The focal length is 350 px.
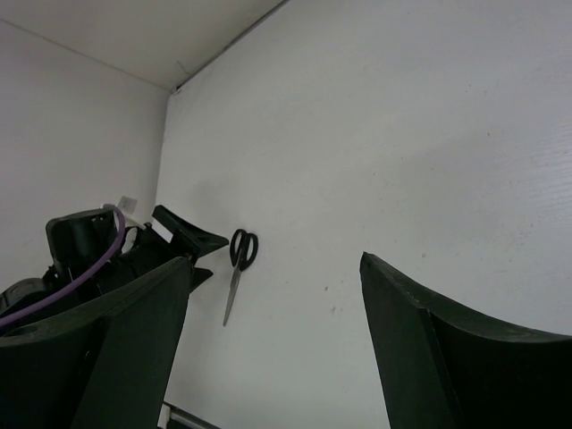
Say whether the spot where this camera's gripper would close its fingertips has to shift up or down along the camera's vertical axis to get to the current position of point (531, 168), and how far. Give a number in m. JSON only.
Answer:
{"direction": "up", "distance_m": 0.061}

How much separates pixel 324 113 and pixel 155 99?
24.17 inches

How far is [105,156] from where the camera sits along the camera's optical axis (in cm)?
81.3

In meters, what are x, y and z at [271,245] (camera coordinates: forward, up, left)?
(0.519, -0.041, 0.024)

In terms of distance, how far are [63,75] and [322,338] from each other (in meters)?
0.797

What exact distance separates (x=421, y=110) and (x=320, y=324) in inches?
10.78

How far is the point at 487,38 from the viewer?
13.72 inches

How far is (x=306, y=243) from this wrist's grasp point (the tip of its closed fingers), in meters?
0.324

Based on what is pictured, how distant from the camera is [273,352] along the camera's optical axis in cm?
47.5

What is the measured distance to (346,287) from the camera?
413 mm

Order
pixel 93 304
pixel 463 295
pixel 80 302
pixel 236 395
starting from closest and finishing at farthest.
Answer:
pixel 93 304
pixel 463 295
pixel 80 302
pixel 236 395

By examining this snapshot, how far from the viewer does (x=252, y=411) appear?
483mm

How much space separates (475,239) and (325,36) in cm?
37.2

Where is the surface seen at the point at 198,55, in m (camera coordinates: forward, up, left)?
(0.808, 0.371, 0.205)

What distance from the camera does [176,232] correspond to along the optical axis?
0.493 m

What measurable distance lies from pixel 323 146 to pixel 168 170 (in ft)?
1.566

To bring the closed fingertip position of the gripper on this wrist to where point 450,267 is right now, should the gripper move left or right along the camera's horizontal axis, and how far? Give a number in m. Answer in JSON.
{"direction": "right", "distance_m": 0.159}

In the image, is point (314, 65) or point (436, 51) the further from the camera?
point (314, 65)

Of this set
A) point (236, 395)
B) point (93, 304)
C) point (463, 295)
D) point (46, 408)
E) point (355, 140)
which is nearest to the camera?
point (46, 408)

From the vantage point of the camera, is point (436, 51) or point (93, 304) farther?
point (436, 51)

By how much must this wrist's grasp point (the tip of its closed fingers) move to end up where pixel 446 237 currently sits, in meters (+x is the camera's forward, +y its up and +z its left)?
(0.192, 0.000, -0.159)

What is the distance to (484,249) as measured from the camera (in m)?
0.315

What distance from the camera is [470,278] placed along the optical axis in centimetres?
31.9

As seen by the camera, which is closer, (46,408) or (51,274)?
(46,408)

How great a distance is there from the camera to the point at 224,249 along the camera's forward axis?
0.601 m

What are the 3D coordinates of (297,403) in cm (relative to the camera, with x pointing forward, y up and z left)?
(43.0, -22.9, -1.2)

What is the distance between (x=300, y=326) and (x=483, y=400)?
0.406m
